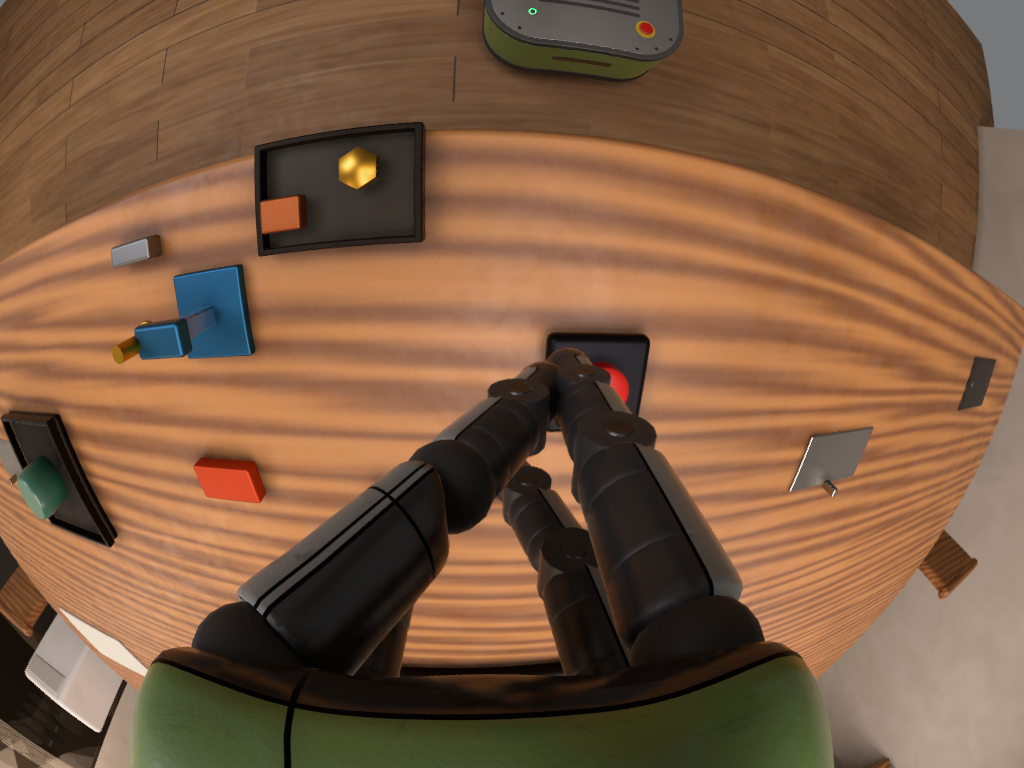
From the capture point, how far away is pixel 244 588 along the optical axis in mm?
39

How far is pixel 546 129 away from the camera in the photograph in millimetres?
895

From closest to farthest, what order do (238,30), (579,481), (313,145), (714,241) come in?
(579,481) < (313,145) < (714,241) < (238,30)

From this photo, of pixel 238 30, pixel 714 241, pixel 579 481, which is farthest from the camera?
pixel 238 30

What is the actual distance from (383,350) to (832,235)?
51.6 centimetres

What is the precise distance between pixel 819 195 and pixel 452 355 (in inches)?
17.53

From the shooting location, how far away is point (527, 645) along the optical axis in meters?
0.58

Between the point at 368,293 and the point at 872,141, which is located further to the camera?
the point at 872,141

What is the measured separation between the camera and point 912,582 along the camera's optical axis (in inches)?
59.13

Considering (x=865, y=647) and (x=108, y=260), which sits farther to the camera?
(x=865, y=647)

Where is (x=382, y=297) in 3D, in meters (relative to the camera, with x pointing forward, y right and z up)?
(0.329, -0.114, 0.076)

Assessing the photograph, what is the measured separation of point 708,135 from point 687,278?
3.124 ft

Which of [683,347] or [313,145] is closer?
[313,145]

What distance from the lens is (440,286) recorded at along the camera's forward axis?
33.1 centimetres

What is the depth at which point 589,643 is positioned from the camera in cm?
7.0

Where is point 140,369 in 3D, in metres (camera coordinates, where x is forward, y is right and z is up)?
(0.324, -0.446, 0.017)

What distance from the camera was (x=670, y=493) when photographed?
62 millimetres

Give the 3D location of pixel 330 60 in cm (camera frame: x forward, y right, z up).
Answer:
(74.3, -49.9, 88.9)

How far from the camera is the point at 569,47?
0.61 meters

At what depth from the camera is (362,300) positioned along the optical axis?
1.078ft

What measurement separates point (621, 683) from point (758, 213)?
428 mm

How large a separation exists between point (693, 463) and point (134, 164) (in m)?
1.74

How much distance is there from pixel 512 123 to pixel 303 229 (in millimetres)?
830
